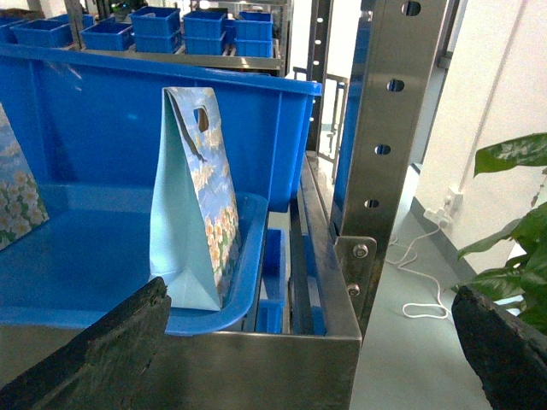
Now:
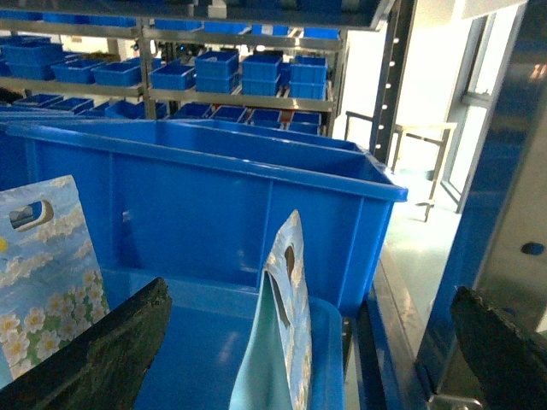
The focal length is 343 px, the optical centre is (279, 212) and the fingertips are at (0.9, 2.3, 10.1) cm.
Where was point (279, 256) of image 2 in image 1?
[183, 94]
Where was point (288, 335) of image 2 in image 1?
[198, 165]
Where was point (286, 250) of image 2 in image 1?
[197, 108]
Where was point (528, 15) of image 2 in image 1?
out of view
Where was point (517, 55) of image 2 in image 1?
out of view
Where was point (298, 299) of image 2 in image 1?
[215, 158]
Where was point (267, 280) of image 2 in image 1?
[168, 101]
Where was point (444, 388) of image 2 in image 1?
[345, 229]
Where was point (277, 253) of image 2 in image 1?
[181, 92]
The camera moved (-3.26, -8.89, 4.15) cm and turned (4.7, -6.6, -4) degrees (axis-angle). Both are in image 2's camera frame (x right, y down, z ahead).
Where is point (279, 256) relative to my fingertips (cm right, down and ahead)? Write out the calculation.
In image 1: (183, 94)
Lens distortion: small
Corrected for the turn = (183, 94) rotated by (-4.7, 6.6, 4) degrees = (233, 122)
Shift in y = 122 - 256 = -134 px
Pixels from centre = 122 - 212 = -90 px
Depth = (focal length * move down - pixels from centre * move ahead) / shift = (343 * (-8.89) - (-90) * 4.15) / (-134) = (-3049.27 - (-373.5)) / (-134) = -2675.77 / (-134) = 20.0 cm
Right of the camera = (x - centre x) * depth / focal length = (279 - 279) * 20.0 / 343 = 0.0 cm
Down from the camera = (y - centre y) * depth / focal length = (256 - 212) * 20.0 / 343 = 2.6 cm
From the fingertips = (right, down, depth) - fingertips = (0.0, 2.6, 20.0) - (0.9, 2.3, 10.1) = (-0.9, 0.3, 9.9) cm
Between the fingers? no
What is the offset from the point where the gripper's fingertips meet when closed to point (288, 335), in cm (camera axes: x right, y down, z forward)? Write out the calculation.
In image 1: (198, 165)
Lens distortion: small
Corrected for the turn = (198, 165) rotated by (-4.7, 6.6, 4) degrees = (242, 190)
Shift in y = 190 - 335 = -145 px
Pixels from centre = 190 - 212 = -22 px
Depth = (focal length * move down - pixels from centre * move ahead) / shift = (343 * (-8.89) - (-22) * 4.15) / (-145) = (-3049.27 - (-91.3)) / (-145) = -2957.97 / (-145) = 20.4 cm
Right of the camera = (x - centre x) * depth / focal length = (288 - 279) * 20.4 / 343 = 0.5 cm
Down from the camera = (y - centre y) * depth / focal length = (335 - 212) * 20.4 / 343 = 7.3 cm
From the fingertips = (right, down, depth) - fingertips = (0.5, 7.3, 20.4) - (0.9, 2.3, 10.1) = (-0.4, 5.0, 10.3) cm
Between the fingers? no
